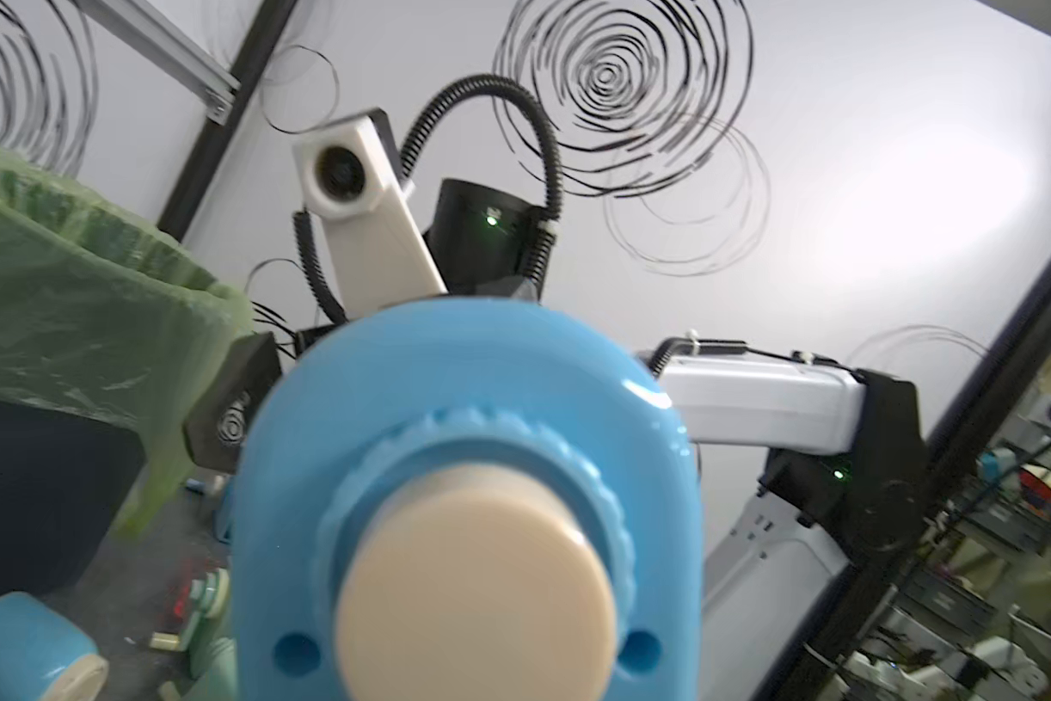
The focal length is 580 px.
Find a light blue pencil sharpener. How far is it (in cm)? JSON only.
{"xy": [470, 509], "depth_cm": 5.8}
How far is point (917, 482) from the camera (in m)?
0.397
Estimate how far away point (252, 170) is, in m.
0.841
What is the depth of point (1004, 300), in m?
0.677
